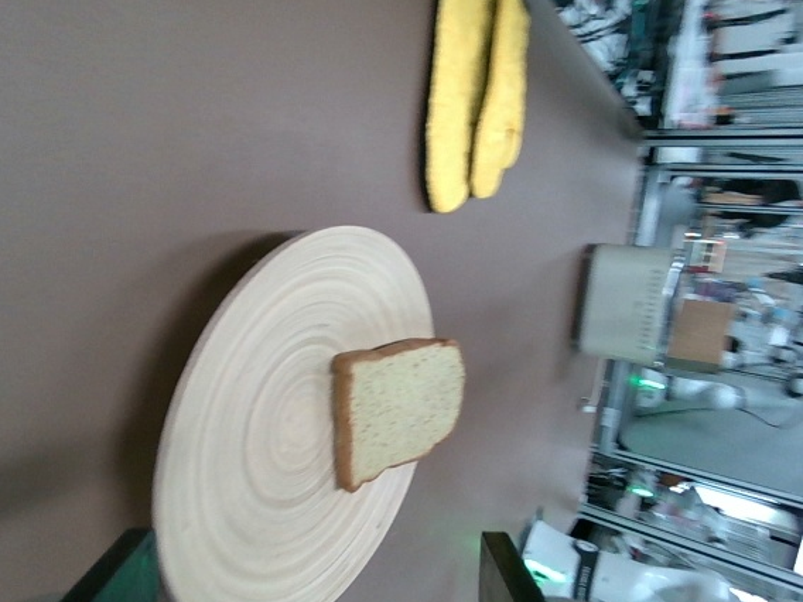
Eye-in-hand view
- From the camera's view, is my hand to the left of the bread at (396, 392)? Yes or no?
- Yes.
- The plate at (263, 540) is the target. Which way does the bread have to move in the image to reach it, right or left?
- Left.
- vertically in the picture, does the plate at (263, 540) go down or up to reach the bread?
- Up.
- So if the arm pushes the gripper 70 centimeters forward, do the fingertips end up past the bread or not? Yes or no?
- Yes.
